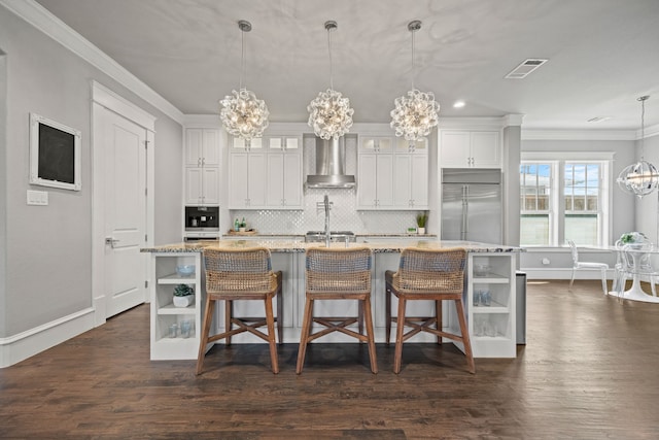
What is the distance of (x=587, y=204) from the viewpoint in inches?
247

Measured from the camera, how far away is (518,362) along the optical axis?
2.48 m

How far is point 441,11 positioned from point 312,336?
272 cm

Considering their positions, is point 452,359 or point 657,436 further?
point 452,359

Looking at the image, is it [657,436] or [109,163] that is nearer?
[657,436]

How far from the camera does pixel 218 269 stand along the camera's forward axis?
2.21 meters

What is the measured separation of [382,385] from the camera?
82.4 inches

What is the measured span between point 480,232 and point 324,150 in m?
2.88

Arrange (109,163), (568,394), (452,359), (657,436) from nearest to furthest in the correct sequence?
(657,436)
(568,394)
(452,359)
(109,163)

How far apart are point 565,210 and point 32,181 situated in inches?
312

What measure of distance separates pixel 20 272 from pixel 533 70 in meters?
5.27

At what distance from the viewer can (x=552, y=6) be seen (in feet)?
8.18

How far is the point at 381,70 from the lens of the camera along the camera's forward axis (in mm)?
3588

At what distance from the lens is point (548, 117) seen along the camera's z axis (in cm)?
532

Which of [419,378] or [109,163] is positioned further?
[109,163]

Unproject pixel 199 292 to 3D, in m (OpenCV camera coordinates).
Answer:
(-0.99, 0.55, 2.44)

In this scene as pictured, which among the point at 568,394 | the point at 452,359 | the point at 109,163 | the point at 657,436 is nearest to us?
the point at 657,436

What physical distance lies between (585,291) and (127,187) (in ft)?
22.3

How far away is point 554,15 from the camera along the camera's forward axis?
8.55 ft

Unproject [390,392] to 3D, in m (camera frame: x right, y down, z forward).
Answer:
(0.39, 1.09, 2.02)

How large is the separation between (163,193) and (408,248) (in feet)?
12.6

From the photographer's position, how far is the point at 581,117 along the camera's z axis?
17.5ft

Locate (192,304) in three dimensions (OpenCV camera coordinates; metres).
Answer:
(-1.11, 0.68, 2.58)
